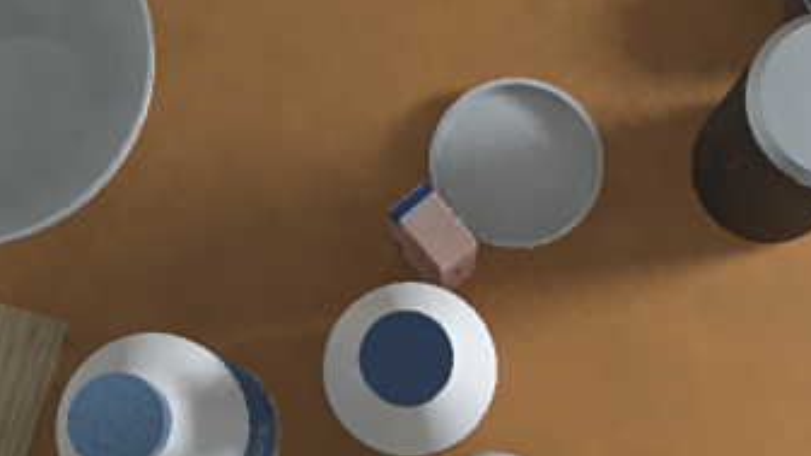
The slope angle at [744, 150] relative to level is 90 deg.
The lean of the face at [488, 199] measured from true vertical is 90 deg.
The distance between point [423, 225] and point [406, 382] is 98 millimetres.
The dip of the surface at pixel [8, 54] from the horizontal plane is 0 deg.
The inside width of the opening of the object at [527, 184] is 69 millimetres.
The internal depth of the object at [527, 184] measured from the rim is 9 millimetres.
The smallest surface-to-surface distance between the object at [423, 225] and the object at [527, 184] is 7 millimetres.
